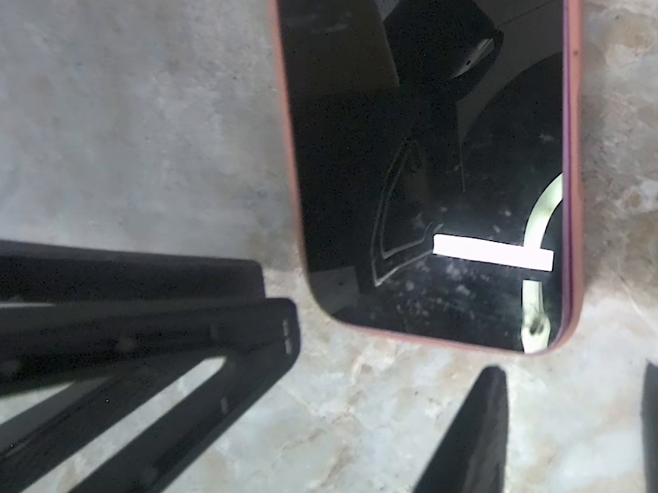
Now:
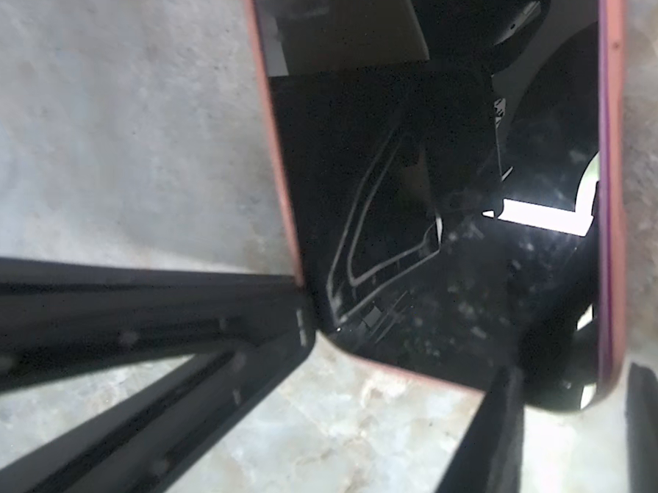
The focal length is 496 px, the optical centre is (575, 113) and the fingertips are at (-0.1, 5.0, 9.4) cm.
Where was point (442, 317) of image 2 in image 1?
[432, 279]
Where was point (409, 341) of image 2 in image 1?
[401, 304]
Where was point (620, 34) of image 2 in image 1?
[579, 46]
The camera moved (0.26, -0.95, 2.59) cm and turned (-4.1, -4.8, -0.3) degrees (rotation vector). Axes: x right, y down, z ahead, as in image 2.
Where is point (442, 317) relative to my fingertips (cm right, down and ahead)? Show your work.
In image 1: (432, 279)
Lens distortion: small
Without the rotation = (432, 279) rotated by (4.1, 4.8, 0.3) degrees = (478, 237)
Disparity in y = 237 - 317 = -80 px
Pixels from centre = 237 - 113 = 124 px
Depth = (focal length * move down - pixels from centre * move ahead) / disparity = (496 * (-0.95) - 124 * 2.59) / (-80) = (-471.2 - 321.16) / (-80) = -792.36 / (-80) = 9.9 cm
Right of the camera: about -2.6 cm
Down from the camera: about 3.8 cm
Offset = (right, down, depth) - fingertips = (-2.6, 3.8, 9.9) - (-0.1, 5.0, 9.4) = (-2.5, -1.2, 0.5) cm
Between the fingers? maybe
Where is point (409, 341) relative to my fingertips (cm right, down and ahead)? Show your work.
In image 1: (401, 304)
Lens distortion: small
Without the rotation = (401, 304) rotated by (4.1, 4.8, 0.3) degrees = (449, 259)
Disparity in y = 259 - 341 = -82 px
Pixels from centre = 259 - 113 = 146 px
Depth = (focal length * move down - pixels from centre * move ahead) / disparity = (496 * (-0.95) - 146 * 2.59) / (-82) = (-471.2 - 378.14) / (-82) = -849.34 / (-82) = 10.4 cm
Right of the camera: about -3.5 cm
Down from the camera: about 4.5 cm
Offset = (right, down, depth) - fingertips = (-3.5, 4.5, 10.4) - (-0.1, 5.0, 9.4) = (-3.4, -0.5, 1.0) cm
Between the fingers? maybe
